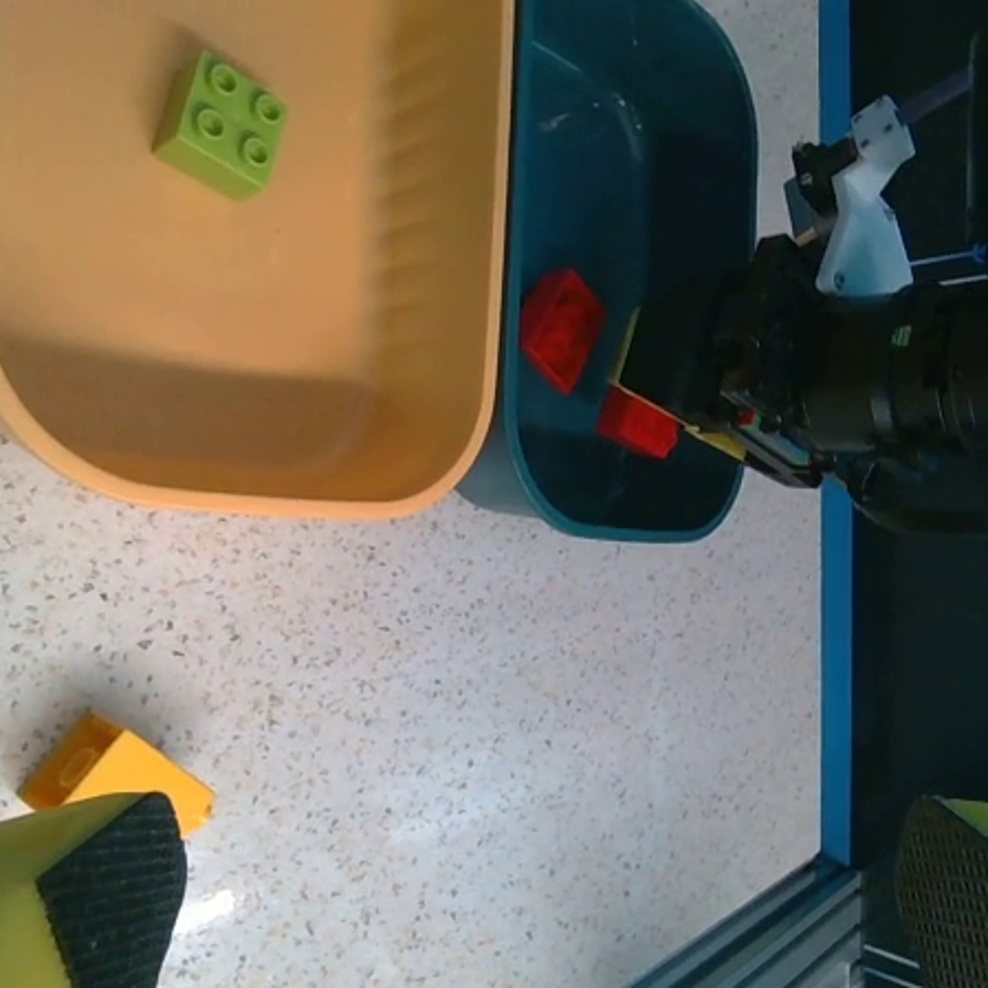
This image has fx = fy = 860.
Question: Stitching this image onto the left end of a panorama, would the green brick at (223, 126) sit nearer the stitch line than the far edge?
Answer: no

Question: If the gripper sweeps from the far left of the camera view to the far right, does it pass the green brick at (223, 126) after or before passing its current position?
Answer: before

Question: After rotating the image 180 degrees, would the square yellow brick at (100, 760) be shown lower than the green brick at (223, 126)?
Answer: no

